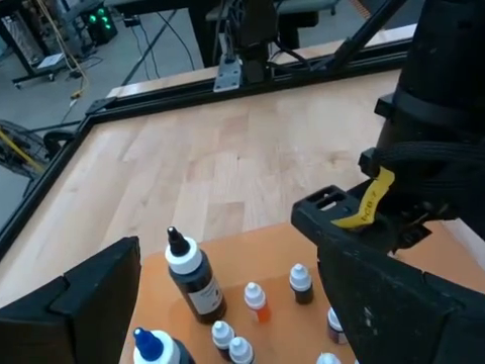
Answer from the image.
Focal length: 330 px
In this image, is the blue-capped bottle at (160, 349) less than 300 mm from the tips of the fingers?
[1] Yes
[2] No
[1]
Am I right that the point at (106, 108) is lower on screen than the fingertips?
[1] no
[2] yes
[1]
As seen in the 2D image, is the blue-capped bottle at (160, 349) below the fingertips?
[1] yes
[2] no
[1]
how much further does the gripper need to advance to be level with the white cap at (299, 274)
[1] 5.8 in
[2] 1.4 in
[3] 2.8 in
[1]
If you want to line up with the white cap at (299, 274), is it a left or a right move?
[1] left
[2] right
[2]
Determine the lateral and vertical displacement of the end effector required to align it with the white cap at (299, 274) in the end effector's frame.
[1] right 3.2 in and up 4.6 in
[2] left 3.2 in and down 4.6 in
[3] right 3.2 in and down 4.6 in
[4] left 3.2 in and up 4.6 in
[3]
